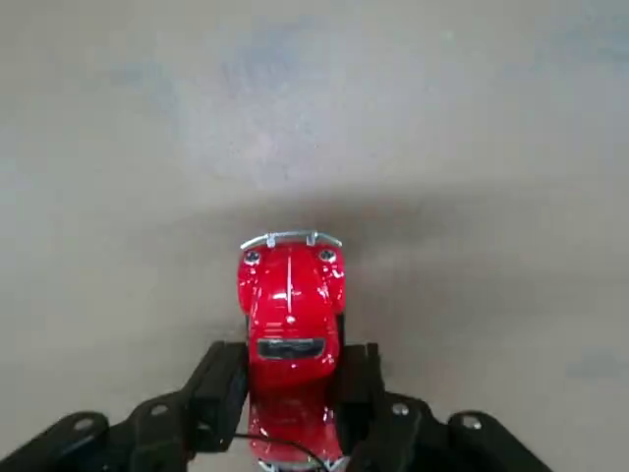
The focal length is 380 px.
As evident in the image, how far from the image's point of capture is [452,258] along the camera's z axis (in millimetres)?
216

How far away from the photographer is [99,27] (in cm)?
19.7

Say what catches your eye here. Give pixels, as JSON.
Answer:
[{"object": "red toy car", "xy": [290, 305]}]

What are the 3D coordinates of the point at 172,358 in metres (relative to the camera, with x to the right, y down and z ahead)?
(-0.088, 0.072, 0.229)

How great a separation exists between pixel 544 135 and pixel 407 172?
7.6 centimetres

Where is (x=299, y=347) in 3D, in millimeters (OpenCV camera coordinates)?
(-6, 36, 127)

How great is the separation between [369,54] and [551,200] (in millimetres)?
128

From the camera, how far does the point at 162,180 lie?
21.1cm

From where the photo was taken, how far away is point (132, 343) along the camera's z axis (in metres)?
0.228

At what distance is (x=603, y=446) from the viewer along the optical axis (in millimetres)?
234

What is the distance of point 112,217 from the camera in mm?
215

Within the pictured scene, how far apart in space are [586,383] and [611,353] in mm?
23

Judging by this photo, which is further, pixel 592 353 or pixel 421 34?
pixel 592 353

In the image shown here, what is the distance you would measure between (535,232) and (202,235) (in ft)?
0.615

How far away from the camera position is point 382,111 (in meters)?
0.202

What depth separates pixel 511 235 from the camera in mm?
213

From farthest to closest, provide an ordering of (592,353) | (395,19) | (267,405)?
(592,353) > (395,19) > (267,405)

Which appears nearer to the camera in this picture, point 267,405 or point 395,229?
point 267,405
